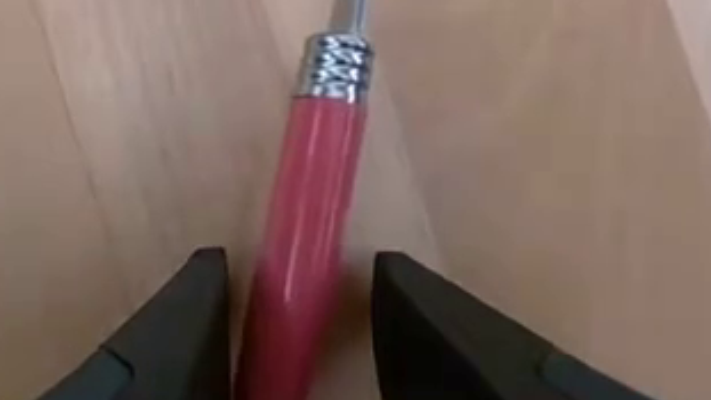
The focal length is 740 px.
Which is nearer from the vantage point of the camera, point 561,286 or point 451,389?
point 451,389

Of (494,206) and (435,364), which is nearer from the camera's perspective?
(435,364)

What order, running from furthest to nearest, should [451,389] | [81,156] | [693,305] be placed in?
[693,305] > [81,156] > [451,389]

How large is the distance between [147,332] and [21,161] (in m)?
0.039

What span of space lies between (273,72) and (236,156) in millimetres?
14

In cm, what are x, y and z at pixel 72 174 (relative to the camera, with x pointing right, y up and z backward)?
(-4.0, 0.4, -10.1)

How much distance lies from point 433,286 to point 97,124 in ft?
0.168

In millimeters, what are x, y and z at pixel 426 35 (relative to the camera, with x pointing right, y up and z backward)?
(10, 25, -113)

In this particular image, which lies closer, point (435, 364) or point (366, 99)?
point (435, 364)

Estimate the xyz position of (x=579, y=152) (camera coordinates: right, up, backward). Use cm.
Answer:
(3.3, 0.7, -11.8)

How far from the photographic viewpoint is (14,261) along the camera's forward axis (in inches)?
3.89

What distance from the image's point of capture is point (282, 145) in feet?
0.341

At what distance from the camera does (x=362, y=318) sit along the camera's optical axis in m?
0.110

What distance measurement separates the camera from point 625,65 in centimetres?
11.9

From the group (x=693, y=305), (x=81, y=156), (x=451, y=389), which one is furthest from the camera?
(x=693, y=305)

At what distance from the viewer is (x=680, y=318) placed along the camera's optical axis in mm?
121

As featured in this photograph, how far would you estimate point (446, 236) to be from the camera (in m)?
0.113

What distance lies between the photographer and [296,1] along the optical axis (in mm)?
108

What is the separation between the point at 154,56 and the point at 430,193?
45 mm

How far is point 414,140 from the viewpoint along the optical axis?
11.2 centimetres

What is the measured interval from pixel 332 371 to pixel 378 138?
0.113ft

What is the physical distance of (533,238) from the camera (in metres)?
0.116

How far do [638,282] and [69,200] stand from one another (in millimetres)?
85
